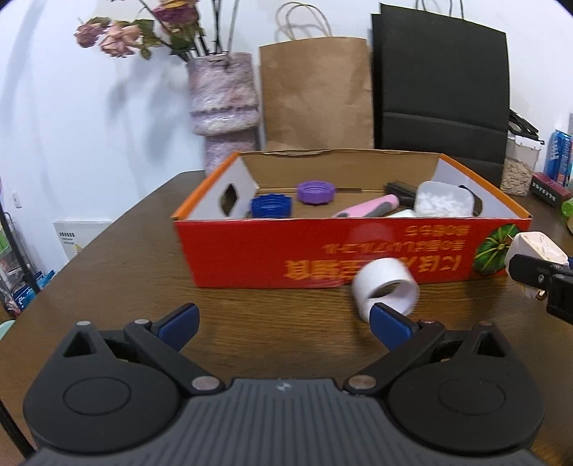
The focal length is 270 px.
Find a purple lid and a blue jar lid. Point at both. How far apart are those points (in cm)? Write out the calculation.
Purple lid: pixel (309, 191), depth: about 36.5 cm
Blue jar lid: pixel (267, 206), depth: about 34.7 cm
Offset in the image plane: about 6.0 cm
Depth offset = 36.5 - 34.7 = 1.8 cm
Total distance = sqrt(offset in the image plane^2 + depth offset^2) = sqrt(6.0^2 + 1.8^2) = 6.3 cm
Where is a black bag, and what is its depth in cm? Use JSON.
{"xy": [440, 71], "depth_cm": 32.4}
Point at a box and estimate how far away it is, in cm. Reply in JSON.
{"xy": [311, 250], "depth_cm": 20.3}
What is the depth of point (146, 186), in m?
0.666
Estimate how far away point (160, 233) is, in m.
0.336
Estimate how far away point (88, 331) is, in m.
0.073
